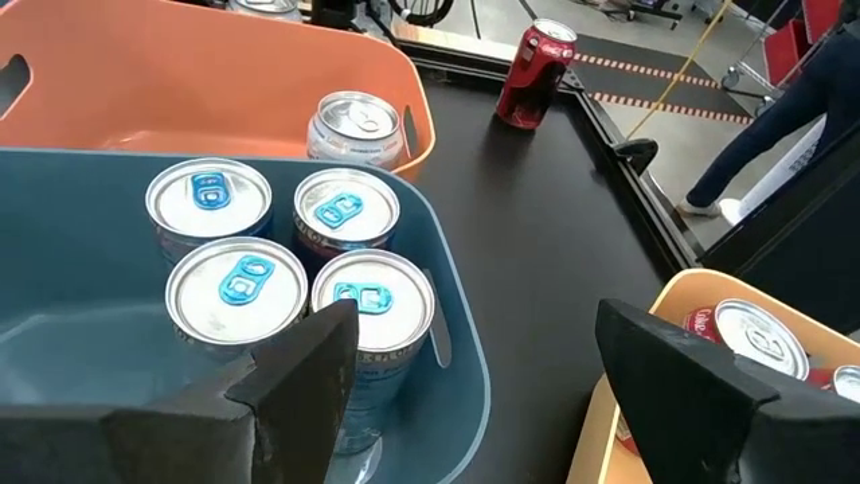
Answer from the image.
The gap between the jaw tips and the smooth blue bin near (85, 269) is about 27.2 cm.
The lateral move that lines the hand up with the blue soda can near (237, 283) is 8.9 cm to the left.
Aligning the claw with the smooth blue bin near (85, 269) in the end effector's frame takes 22.5 cm to the left and 5.2 cm down.
